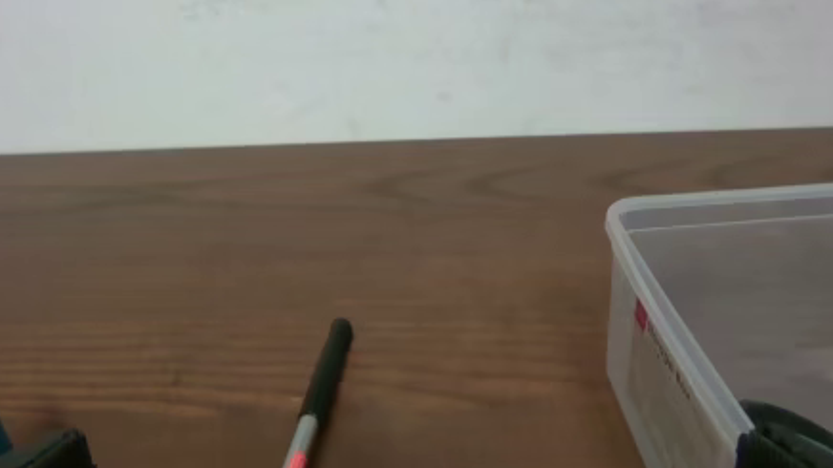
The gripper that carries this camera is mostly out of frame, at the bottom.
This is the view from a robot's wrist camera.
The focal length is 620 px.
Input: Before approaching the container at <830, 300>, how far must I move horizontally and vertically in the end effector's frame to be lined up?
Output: right 23.3 cm; down 11.9 cm
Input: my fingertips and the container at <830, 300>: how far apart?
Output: 35.2 cm
